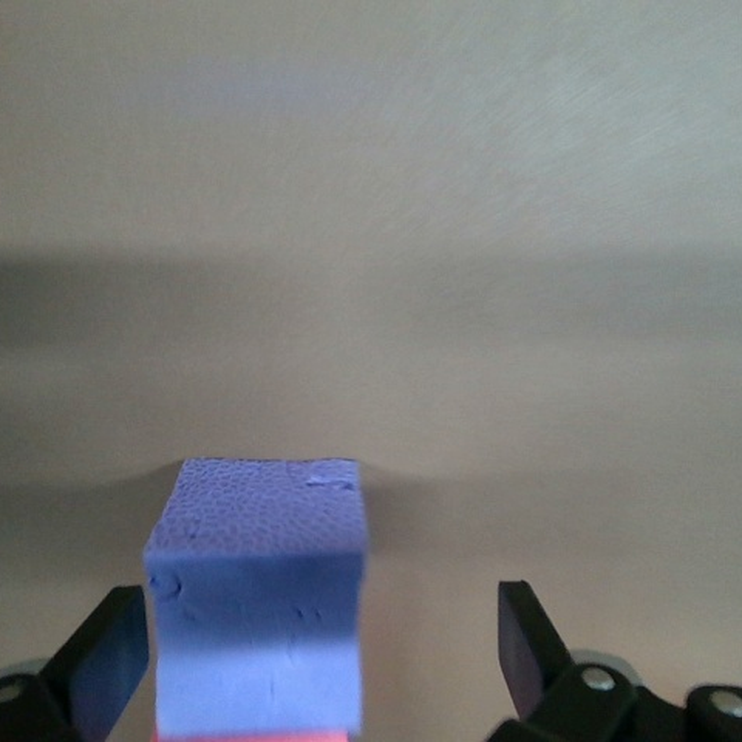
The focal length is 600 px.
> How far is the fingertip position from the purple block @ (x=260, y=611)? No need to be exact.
Around 2 centimetres, I'd say.
